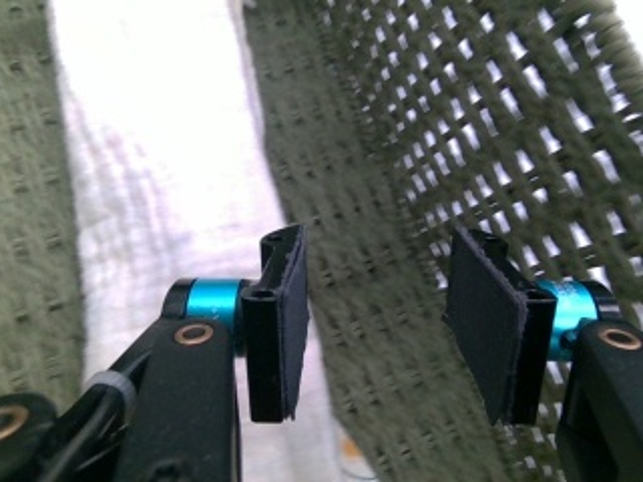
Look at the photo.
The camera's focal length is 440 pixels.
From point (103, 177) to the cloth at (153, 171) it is 0.019 meters.
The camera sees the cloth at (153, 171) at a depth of 0.178 meters.
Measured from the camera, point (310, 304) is 0.176 meters away.
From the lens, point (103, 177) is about 0.173 meters away.
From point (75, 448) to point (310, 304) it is 0.125 meters.
